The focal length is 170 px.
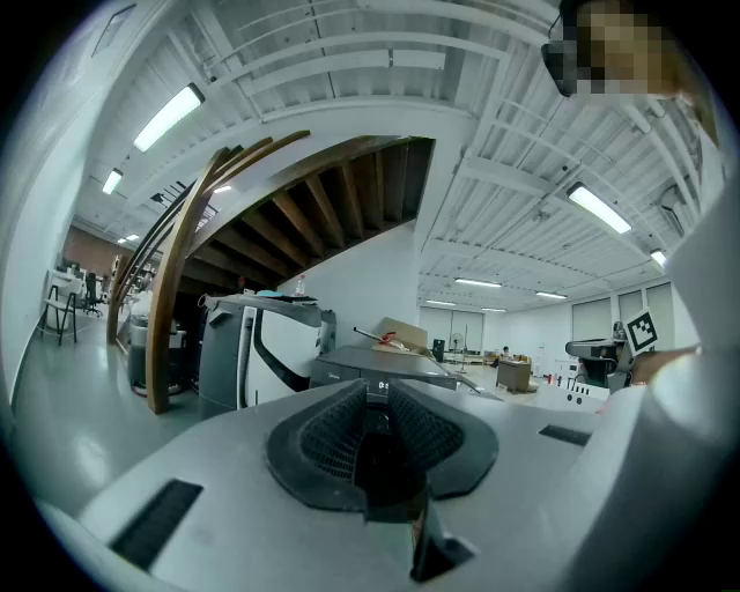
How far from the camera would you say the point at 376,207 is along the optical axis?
1.708m

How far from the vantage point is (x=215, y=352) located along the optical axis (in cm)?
72.9

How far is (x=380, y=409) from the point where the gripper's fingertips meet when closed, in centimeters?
58.7

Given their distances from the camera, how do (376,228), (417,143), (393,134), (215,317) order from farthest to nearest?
(376,228) → (417,143) → (393,134) → (215,317)

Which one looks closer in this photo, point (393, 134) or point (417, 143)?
point (393, 134)

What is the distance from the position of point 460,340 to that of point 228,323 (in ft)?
18.650

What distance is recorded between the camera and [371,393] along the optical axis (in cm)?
60.7

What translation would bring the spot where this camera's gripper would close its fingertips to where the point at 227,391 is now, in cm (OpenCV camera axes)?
(-76.9, 45.4, 58.5)

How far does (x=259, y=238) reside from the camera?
142.3cm

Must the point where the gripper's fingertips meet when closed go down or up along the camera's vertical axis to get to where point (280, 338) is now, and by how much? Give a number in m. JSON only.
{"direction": "down", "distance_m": 0.166}

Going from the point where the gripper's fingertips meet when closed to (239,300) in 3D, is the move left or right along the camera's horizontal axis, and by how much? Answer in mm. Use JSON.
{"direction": "left", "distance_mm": 719}

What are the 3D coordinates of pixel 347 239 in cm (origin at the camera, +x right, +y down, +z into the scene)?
(-30.6, -70.5, 214.3)

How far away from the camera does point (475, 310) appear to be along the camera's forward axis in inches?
197.13

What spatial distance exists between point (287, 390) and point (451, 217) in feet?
8.422

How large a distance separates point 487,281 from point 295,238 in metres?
3.871

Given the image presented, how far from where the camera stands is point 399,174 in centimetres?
138.1

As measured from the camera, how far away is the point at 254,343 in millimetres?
771

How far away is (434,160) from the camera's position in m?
1.144

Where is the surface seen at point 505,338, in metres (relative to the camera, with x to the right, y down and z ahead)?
(4.249, 1.360, 4.655)

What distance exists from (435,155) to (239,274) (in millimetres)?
2077

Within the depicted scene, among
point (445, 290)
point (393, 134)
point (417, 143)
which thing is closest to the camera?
point (393, 134)

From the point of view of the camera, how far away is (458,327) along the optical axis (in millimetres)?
5084

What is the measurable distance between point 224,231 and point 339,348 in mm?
1226

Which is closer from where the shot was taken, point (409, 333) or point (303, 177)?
point (303, 177)

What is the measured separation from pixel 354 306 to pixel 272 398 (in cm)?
144.8

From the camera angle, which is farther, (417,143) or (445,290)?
(445,290)

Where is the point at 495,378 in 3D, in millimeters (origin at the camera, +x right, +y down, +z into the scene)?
(3639, 2456, 4218)
